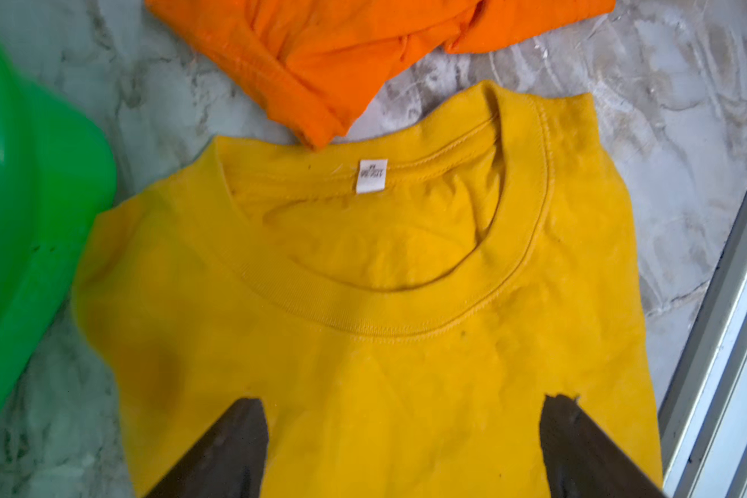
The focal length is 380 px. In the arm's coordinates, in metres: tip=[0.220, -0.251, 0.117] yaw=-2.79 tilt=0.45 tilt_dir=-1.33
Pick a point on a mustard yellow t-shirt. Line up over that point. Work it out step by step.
Mustard yellow t-shirt: at (399, 318)
Going straight down, the gripper lands at: (398, 302)
Error right in the picture ≈ 0.001 m
Error up in the picture ≈ -0.007 m
Picture right, in the arm's axes = (cos(yaw), sin(yaw)) = (cos(-2.79), sin(-2.79)) = (-0.939, -0.344)
Picture up, in the arm's axes = (-sin(yaw), cos(yaw)) = (0.344, -0.939)
Move = error right * picture right + error up * picture up = 0.001 * (-0.939, -0.344) + (-0.007) * (0.344, -0.939) = (-0.003, 0.006) m
Target = tip + move = (0.220, -0.251) + (-0.003, 0.006) = (0.217, -0.245) m
Length of the move = sqrt((-0.003)^2 + 0.006^2) = 0.007 m
Lined up before the move (within 0.02 m)? 0.007 < 0.02, so yes
